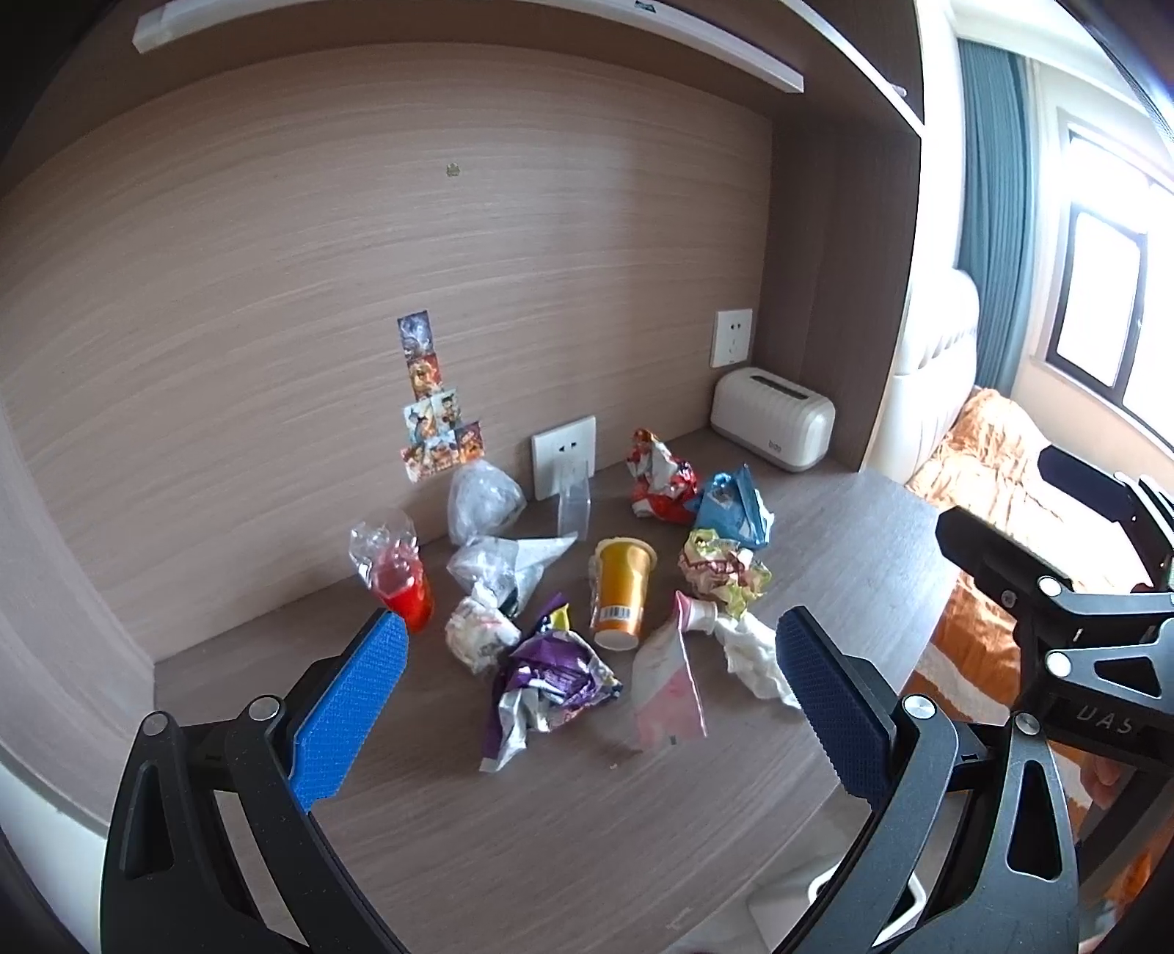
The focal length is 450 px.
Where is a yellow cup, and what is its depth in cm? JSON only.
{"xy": [621, 591], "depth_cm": 37.6}
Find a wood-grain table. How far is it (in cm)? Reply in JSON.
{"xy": [587, 815], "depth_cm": 25.4}
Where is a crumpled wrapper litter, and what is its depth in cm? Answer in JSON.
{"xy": [547, 678], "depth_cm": 27.5}
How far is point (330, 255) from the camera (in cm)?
28.0
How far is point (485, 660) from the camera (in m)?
0.342
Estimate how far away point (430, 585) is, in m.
0.431
